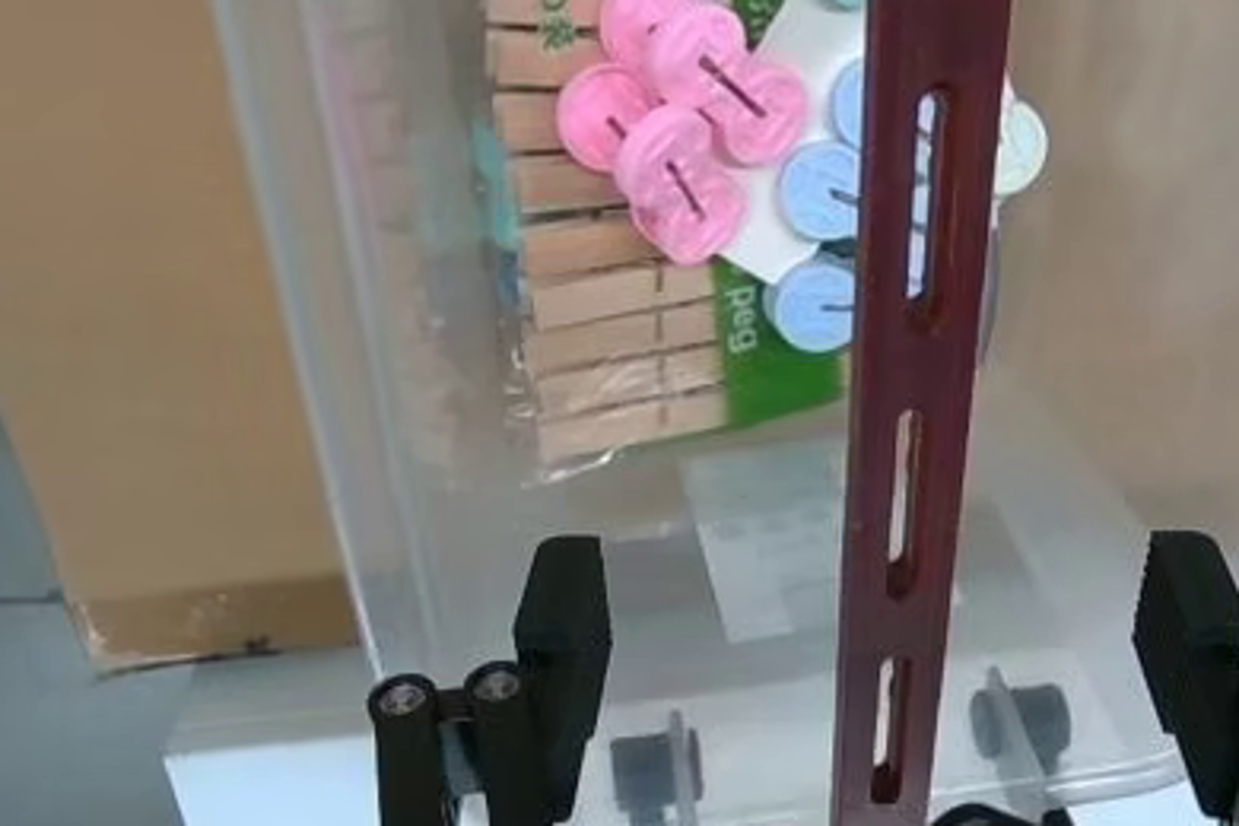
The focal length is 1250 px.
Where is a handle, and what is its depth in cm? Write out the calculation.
Pixel: (922, 319)
Endpoints: (860, 257), (987, 262)
Span in pixels = sqrt((987 - 860)^2 + (262 - 257)^2) = 127 px
Real span: about 1.9 cm
Depth = focal length * real span / span in pixels = 1250 * 1.9 / 127 = 18.7 cm
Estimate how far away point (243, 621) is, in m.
0.40
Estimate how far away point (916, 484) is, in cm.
20.2
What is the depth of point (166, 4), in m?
0.30
